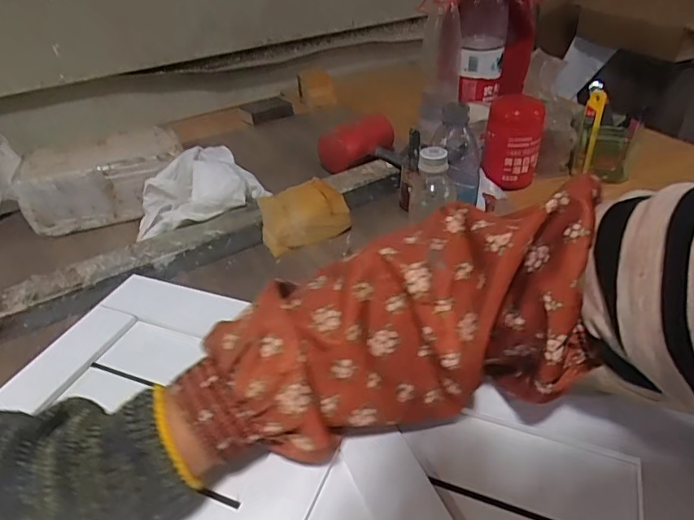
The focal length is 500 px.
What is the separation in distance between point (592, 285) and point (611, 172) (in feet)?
2.320

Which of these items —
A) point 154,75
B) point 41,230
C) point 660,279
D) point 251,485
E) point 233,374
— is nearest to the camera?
point 660,279

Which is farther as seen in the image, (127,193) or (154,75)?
(154,75)

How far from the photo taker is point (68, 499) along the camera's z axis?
208 millimetres

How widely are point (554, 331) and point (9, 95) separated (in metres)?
1.170

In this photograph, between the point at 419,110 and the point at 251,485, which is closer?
the point at 251,485

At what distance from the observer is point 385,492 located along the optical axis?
0.261 meters

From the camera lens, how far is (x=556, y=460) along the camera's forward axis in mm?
274

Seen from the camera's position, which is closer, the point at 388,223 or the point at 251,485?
the point at 251,485

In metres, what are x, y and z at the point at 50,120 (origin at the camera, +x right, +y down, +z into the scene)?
(-0.655, -0.309, 1.101)

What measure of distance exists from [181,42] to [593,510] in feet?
4.097

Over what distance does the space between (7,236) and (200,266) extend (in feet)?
1.094

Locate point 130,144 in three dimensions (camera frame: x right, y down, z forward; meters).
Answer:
(-0.342, -0.183, 0.787)

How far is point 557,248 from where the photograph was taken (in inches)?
8.65

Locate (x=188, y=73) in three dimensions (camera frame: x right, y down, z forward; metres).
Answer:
(-0.379, -0.445, 1.188)

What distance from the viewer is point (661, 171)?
852 mm

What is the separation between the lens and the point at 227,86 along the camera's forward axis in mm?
1248

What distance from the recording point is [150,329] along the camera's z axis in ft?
1.230

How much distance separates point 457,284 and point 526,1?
3.122 ft

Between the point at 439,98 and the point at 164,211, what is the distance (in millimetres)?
587

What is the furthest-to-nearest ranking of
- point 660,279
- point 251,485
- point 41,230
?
point 41,230 → point 251,485 → point 660,279

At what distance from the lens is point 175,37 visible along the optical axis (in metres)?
1.177

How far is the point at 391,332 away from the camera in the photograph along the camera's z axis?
264 mm
